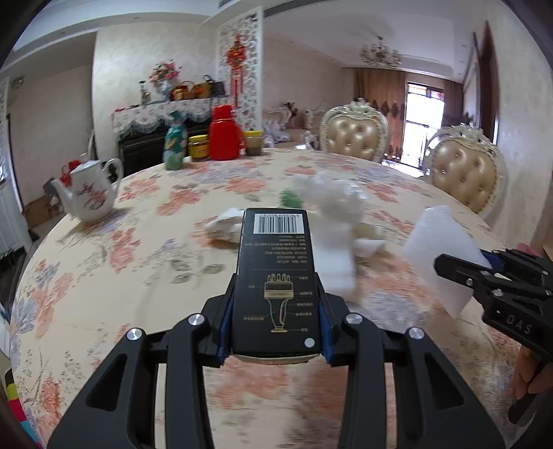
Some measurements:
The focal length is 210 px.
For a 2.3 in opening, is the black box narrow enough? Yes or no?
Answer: yes
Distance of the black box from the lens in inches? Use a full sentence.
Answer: From the lens, the black box is about 3.4 in away.
